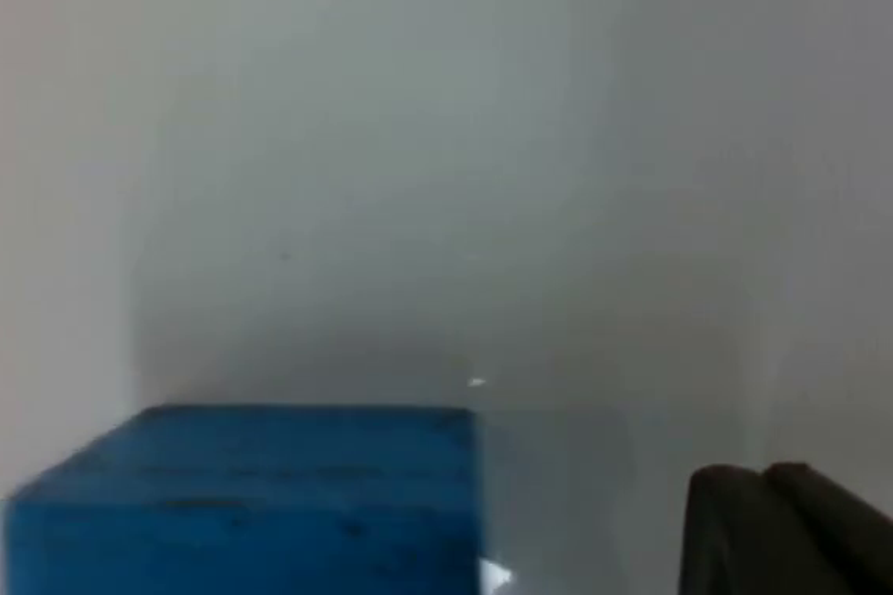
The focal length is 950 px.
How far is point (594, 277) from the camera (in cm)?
14.1
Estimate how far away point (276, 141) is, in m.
0.144
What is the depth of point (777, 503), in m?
0.106
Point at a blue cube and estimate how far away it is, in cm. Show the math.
Pixel: (253, 520)
Edge pixels: (3, 515), (480, 515)
Size in the image = 480 - 3 = 477 px
True size ~ 4.9 cm
Distance from the camera = focal length * true size / size in the image = 950 * 4.9 / 477 = 9.8 cm
